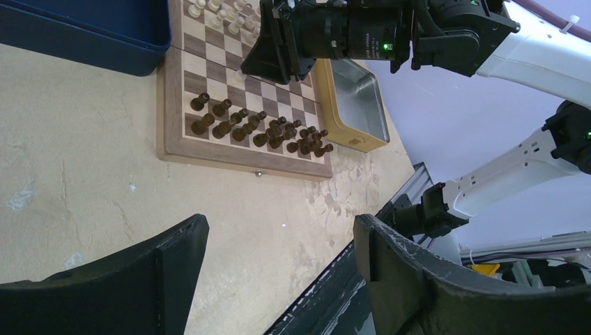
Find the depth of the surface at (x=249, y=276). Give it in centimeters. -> About 38.1 centimetres.
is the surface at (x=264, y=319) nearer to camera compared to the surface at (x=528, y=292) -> No
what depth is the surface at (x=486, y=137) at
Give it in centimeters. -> Looks like 76.2 centimetres.
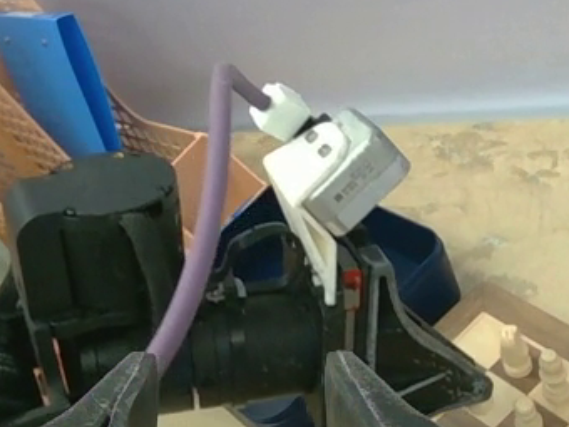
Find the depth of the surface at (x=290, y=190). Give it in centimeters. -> About 29.5 centimetres.
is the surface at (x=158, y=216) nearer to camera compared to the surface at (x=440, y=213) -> Yes
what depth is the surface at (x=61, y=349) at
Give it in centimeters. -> Looks like 29.6 centimetres.
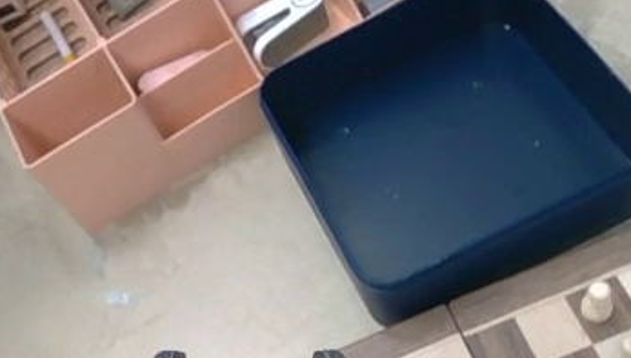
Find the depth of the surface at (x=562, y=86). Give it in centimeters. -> About 54.3 centimetres.
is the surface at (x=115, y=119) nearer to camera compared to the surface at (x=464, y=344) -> No
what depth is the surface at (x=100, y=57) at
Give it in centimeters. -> Looks like 53.8 centimetres.
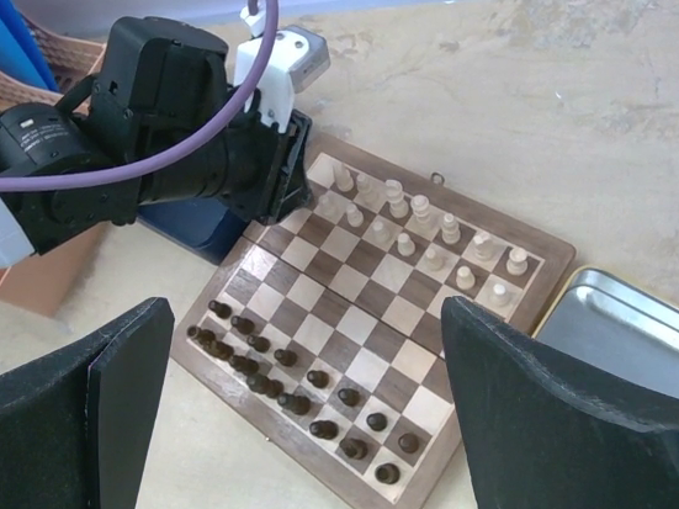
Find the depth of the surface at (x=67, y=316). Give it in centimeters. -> About 61.7 centimetres.
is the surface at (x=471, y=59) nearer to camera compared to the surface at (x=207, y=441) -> No
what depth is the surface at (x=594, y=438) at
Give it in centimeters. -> Looks like 7.2 centimetres.
